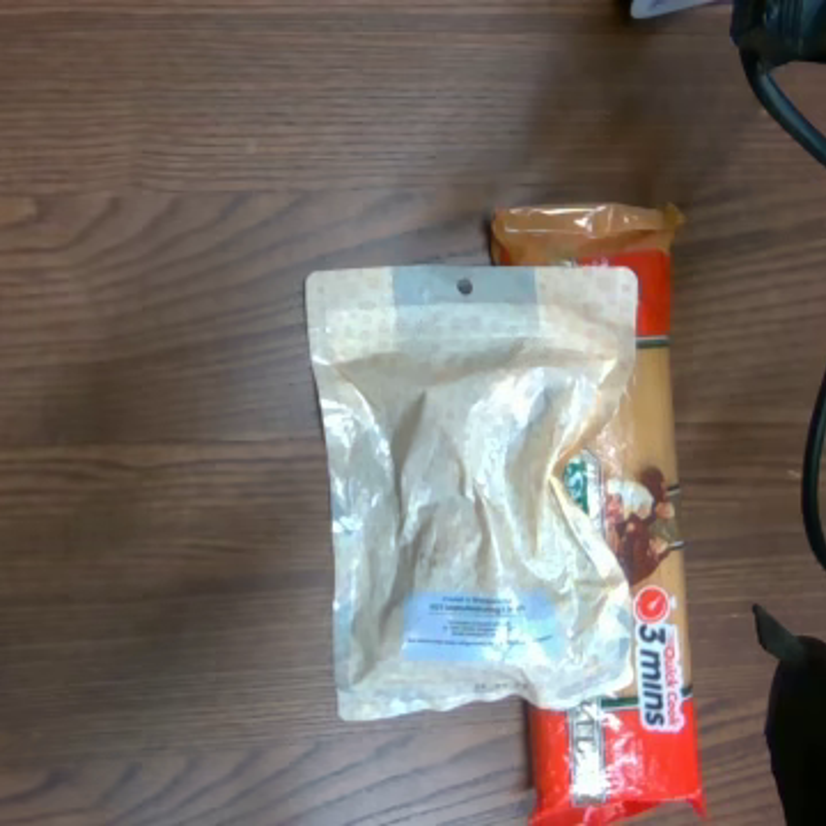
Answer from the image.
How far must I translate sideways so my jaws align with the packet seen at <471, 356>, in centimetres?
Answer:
Should be 5.2 cm right.
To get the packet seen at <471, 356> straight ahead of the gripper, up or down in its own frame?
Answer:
It's down.
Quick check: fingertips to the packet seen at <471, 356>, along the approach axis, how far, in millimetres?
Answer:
Approx. 277 mm.
